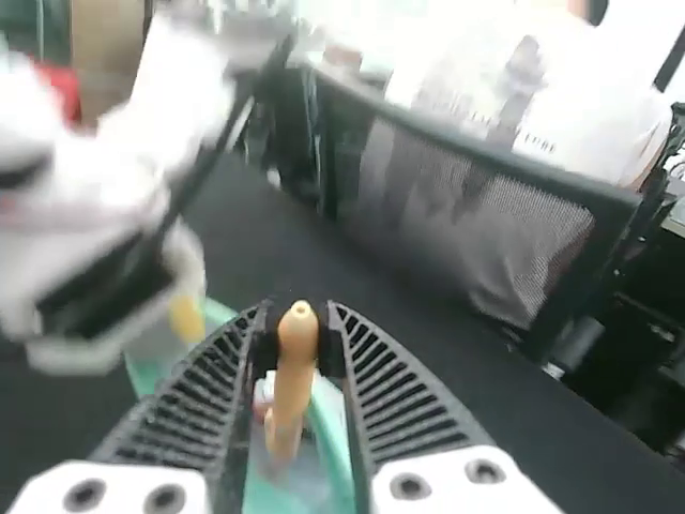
Between the point at (103, 464) and the orange pen at (292, 368), the more distant from the lens is the orange pen at (292, 368).
Between the point at (562, 311) and the point at (154, 413), the more distant from the lens is the point at (562, 311).
Between the point at (294, 275) and the point at (588, 475), the more distant from the lens is the point at (294, 275).
Between the point at (506, 189) and the point at (365, 334), the more distant from the lens is the point at (506, 189).
Taking depth into account, the orange pen at (292, 368) and the point at (294, 275) are 34.2 centimeters apart.
Straight-line distance, the point at (562, 311) to the point at (103, 464): 57.9 centimeters.
The point at (365, 334) and the point at (588, 475) sit about 32.5 centimeters from each other.
